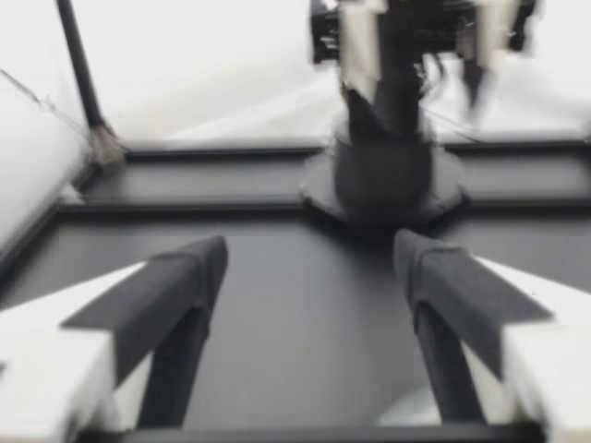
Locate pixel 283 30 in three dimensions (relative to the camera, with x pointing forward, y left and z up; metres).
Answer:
(0.945, 0.048, 0.301)

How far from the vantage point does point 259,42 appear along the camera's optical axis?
3.117 ft

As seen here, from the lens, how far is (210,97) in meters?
0.983

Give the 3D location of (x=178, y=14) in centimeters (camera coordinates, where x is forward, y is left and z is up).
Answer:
(91.2, 20.9, 31.7)

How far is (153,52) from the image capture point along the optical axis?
934 millimetres

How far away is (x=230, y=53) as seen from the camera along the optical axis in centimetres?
95.2

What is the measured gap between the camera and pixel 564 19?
34.74 inches

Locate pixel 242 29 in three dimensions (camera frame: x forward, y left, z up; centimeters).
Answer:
(93.5, 11.3, 30.1)

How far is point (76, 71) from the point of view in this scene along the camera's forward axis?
83.6cm

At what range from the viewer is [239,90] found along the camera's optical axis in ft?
3.228

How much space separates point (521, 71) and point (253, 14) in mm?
428

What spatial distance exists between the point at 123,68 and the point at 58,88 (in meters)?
0.132

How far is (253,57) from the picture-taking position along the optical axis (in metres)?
0.960

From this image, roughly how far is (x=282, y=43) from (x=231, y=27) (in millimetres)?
85

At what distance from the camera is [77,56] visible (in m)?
0.828
